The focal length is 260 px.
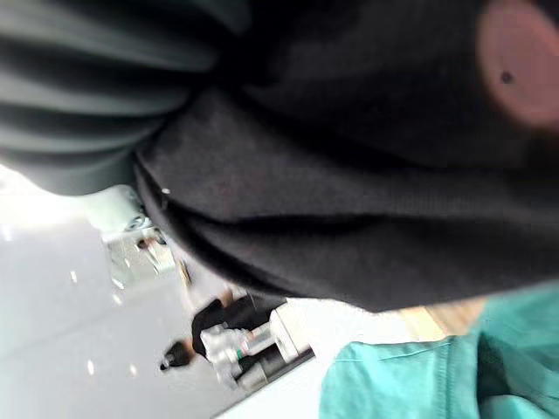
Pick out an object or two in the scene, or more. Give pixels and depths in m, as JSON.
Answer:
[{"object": "black fabric", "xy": [349, 201], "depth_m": 0.064}]

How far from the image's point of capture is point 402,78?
0.202ft

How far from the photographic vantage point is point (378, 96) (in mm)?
63

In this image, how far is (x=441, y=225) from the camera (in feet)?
0.235

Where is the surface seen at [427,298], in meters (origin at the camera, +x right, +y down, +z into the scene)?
(0.039, 0.020, 0.066)

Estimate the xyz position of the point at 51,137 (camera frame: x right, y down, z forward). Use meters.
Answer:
(-0.047, -0.017, 0.055)

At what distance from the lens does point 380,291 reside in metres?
0.068

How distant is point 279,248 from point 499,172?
6.9 centimetres

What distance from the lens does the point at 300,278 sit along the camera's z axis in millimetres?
72

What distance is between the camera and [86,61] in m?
0.048

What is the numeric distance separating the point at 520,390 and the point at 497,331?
0.033 m

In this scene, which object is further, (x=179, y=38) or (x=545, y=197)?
(x=545, y=197)

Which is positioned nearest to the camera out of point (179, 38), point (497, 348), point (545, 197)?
point (179, 38)

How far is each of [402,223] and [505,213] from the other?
38 millimetres

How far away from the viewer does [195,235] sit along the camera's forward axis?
0.253 feet

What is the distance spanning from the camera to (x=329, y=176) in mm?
62

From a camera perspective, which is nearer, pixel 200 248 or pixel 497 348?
pixel 200 248
